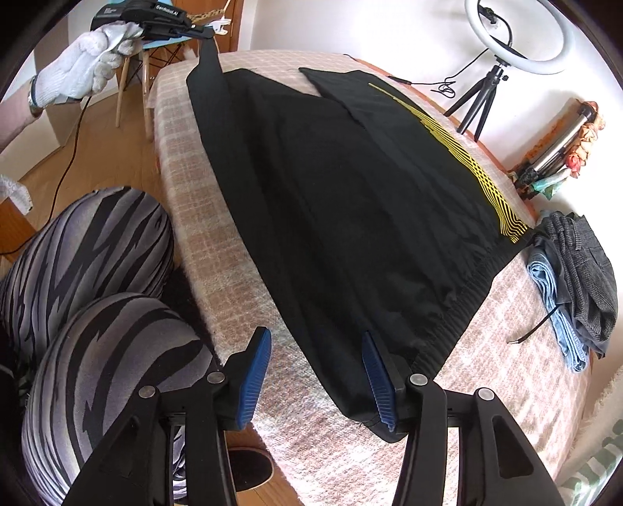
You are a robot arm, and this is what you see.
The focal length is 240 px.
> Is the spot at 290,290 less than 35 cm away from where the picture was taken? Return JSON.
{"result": true}
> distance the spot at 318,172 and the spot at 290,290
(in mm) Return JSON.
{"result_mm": 114}
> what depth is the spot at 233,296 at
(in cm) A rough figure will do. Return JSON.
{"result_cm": 15}
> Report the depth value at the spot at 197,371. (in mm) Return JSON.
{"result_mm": 122}
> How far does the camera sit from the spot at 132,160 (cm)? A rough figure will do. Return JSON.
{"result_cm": 65}
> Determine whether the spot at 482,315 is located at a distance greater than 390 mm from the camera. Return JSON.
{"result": false}
